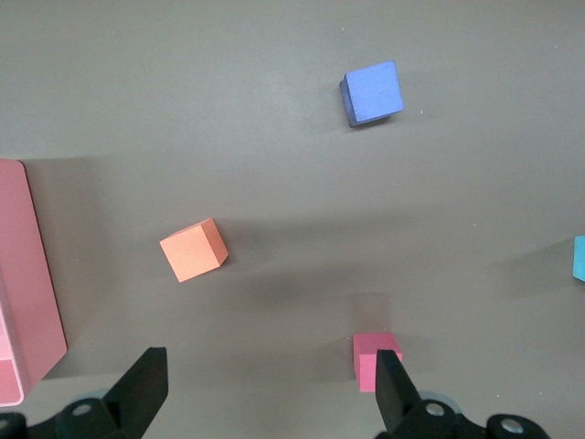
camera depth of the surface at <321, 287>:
0.53 m.
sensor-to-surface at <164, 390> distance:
0.15 m.
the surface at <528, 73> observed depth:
0.47 m.
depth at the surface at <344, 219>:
0.51 m.
